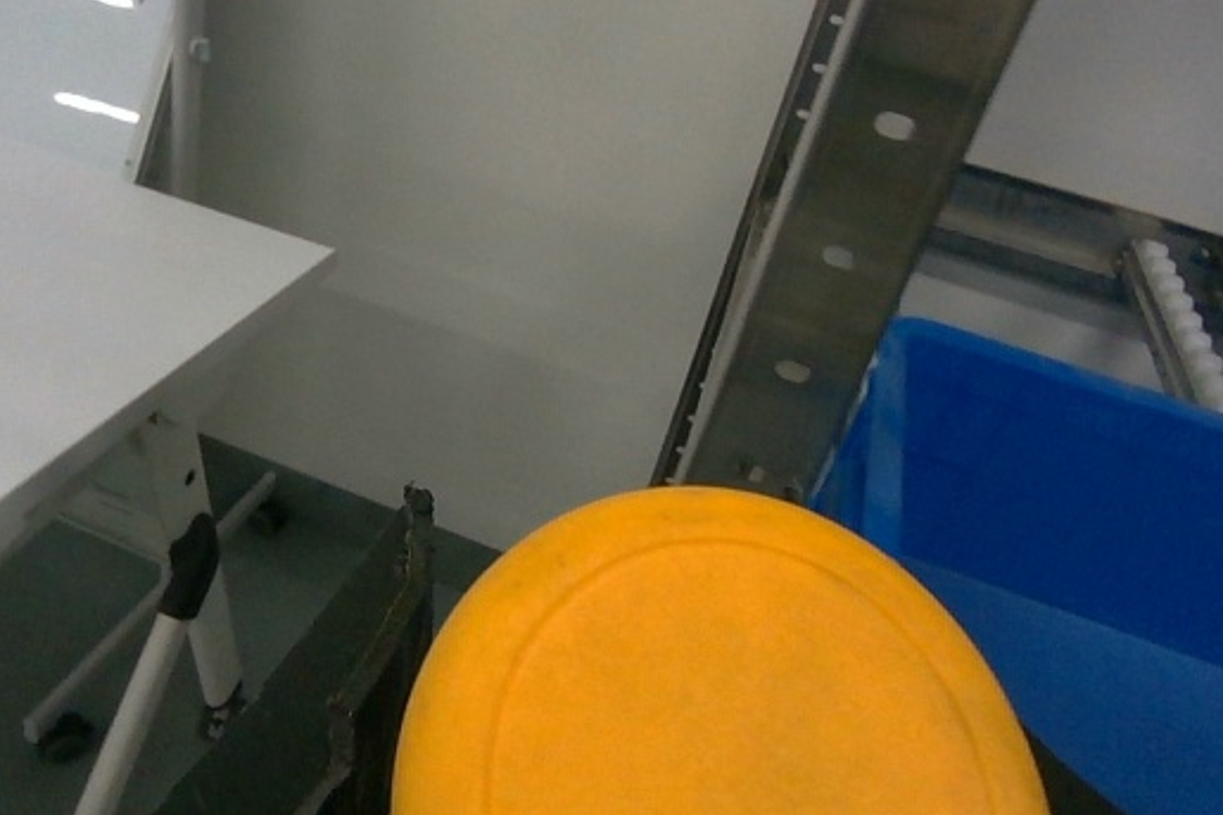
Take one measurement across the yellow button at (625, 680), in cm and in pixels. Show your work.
True span ≈ 4.1 cm
Edge pixels: (419, 680), (993, 680)
Span in pixels = 993 - 419 = 574 px
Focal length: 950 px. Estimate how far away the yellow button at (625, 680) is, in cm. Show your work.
Distance = focal length × true span / span in pixels = 950 × 4.1 / 574 = 6.8 cm
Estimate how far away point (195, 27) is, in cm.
99.8
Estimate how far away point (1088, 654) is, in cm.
54.2
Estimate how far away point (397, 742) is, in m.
0.069
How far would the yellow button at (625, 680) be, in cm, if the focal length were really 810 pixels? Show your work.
Distance = focal length × true span / span in pixels = 810 × 4.1 / 574 = 5.8 cm
